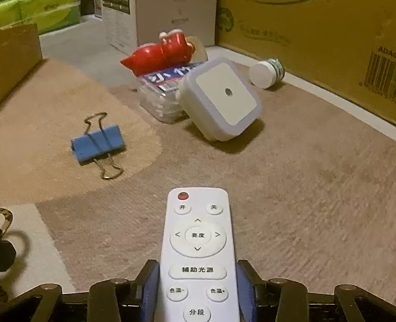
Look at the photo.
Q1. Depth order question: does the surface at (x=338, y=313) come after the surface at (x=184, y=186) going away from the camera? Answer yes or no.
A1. no

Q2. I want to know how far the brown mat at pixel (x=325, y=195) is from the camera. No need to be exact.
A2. 0.22 meters

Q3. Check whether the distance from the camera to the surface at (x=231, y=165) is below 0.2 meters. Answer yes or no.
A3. no

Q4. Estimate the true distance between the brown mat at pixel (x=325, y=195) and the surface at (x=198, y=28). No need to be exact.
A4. 0.32 meters

